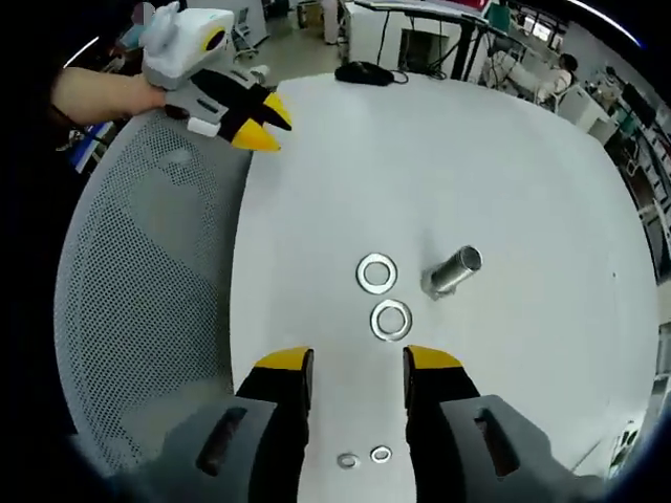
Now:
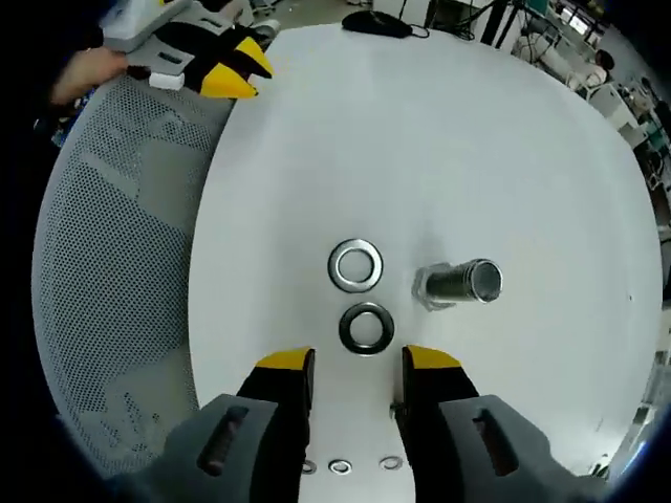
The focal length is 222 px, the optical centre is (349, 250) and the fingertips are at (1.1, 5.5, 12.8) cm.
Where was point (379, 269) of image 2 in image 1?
[394, 274]
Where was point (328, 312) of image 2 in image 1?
[358, 312]
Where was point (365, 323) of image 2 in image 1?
[389, 315]
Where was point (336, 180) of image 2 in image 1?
[351, 211]
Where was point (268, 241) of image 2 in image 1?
[303, 262]
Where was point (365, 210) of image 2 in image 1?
[377, 231]
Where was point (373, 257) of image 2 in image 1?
[389, 265]
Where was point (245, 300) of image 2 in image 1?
[286, 311]
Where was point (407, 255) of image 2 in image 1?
[414, 259]
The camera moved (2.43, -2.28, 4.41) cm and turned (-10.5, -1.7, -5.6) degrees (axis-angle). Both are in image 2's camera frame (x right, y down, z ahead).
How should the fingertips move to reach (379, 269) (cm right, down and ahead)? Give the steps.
Same point in image 1: (394, 274)
Lens distortion: small
With the camera's turn undone = (394, 274) rotated by (10.5, 1.7, 5.6) degrees = (400, 238)
Parallax in y = 238 − 269 = -31 px
Pixels from centre = 238 − 250 = -12 px
Depth = (focal length × move down − pixels from centre × move ahead) ÷ parallax = (222 × (-2.28) − (-12) × 4.41) ÷ (-31) = (-506.16 − (-52.92)) ÷ (-31) = -453.24 ÷ (-31) = 14.6 cm
Right of the camera = (x − centre x) × depth ÷ focal length = (379 − 349) × 14.6 ÷ 222 = 2.0 cm
Down from the camera = (y − centre y) × depth ÷ focal length = (269 − 250) × 14.6 ÷ 222 = 1.2 cm
From the fingertips = (right, down, depth) − fingertips = (2.0, 1.2, 14.6) − (1.1, 5.5, 12.8) = (0.9, -4.3, 1.8) cm
Between the fingers? no
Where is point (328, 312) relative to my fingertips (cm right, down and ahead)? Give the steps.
Same point in image 1: (358, 312)
Lens distortion: small
With the camera's turn undone = (358, 312) rotated by (10.5, 1.7, 5.6) degrees = (360, 271)
Parallax in y = 271 − 312 = -41 px
Pixels from centre = 271 − 250 = 21 px
Depth = (focal length × move down − pixels from centre × move ahead) ÷ parallax = (222 × (-2.28) − 21 × 4.41) ÷ (-41) = (-506.16 − 92.61) ÷ (-41) = -598.77 ÷ (-41) = 14.6 cm
Right of the camera = (x − centre x) × depth ÷ focal length = (328 − 349) × 14.6 ÷ 222 = -1.4 cm
Down from the camera = (y − centre y) × depth ÷ focal length = (312 − 250) × 14.6 ÷ 222 = 4.1 cm
From the fingertips = (right, down, depth) − fingertips = (-1.4, 4.1, 14.6) − (1.1, 5.5, 12.8) = (-2.5, -1.4, 1.8) cm
Between the fingers? no
